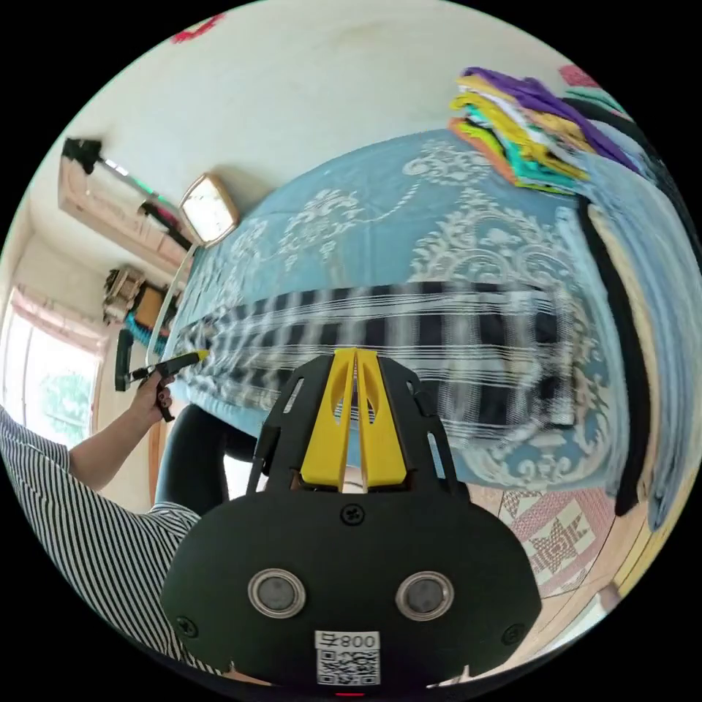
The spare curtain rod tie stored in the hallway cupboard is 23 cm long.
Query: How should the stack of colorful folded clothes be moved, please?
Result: Support it from underneath, keeping it level.
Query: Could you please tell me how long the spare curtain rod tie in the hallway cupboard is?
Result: 23 cm.
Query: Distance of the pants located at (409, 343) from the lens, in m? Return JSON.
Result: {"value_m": 0.329}
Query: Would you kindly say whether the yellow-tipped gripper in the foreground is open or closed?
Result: Nearly or fully closed.
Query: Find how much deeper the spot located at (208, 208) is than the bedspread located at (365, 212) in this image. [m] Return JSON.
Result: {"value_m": 0.433}
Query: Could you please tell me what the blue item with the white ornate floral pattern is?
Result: It is a patterned cover spread over the bed.
